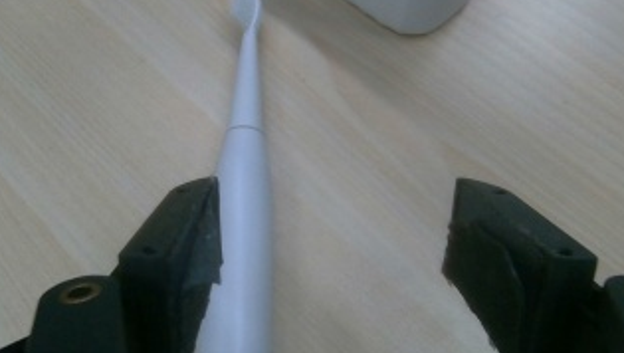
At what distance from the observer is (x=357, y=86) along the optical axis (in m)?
0.21

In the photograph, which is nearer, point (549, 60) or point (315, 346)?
point (315, 346)

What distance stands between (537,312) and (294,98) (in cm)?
15.5

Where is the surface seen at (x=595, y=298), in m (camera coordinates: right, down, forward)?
(0.045, 0.019, 0.070)

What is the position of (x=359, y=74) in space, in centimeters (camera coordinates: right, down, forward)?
(2.3, -5.1, 21.5)

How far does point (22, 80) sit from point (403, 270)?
0.20m

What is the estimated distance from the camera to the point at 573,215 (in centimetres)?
19.5

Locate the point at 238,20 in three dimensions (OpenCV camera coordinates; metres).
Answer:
(-0.038, -0.081, 0.223)

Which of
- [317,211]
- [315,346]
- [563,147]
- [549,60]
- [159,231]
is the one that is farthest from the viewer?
[549,60]

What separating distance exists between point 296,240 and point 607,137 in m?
0.16

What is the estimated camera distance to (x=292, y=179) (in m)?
0.19

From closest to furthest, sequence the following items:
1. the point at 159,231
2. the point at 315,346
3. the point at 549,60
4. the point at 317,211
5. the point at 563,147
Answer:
the point at 159,231
the point at 315,346
the point at 317,211
the point at 563,147
the point at 549,60

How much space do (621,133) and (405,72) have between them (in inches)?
4.27

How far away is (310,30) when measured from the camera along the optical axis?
0.22 m

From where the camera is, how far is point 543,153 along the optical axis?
0.21 meters

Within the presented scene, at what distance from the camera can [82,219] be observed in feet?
0.58

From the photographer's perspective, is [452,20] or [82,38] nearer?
[82,38]

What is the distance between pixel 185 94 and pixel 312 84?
61 millimetres

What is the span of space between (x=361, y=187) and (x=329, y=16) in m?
0.10

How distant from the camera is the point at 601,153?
0.21 metres

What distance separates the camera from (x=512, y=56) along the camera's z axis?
22.7cm

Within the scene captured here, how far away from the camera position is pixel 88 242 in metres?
0.17

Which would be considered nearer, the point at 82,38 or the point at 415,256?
the point at 415,256
